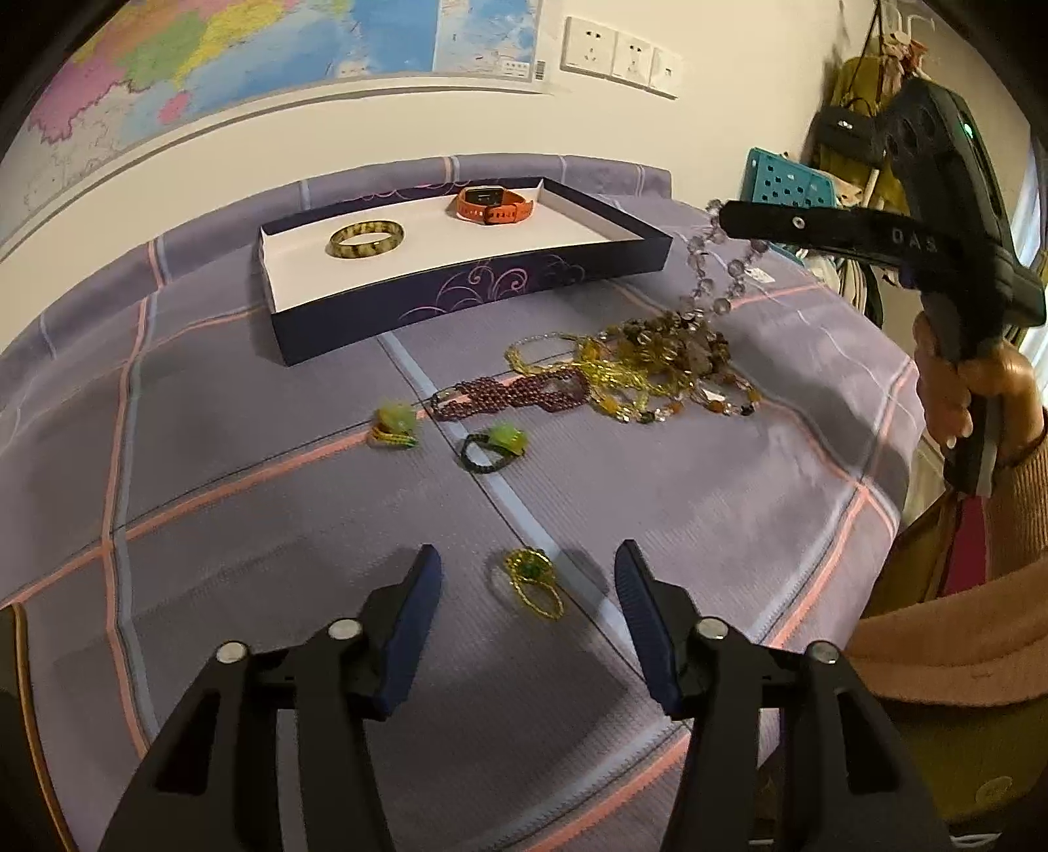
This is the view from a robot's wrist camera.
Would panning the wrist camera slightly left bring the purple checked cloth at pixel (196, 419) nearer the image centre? yes
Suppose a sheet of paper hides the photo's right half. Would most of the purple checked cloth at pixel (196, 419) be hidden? no
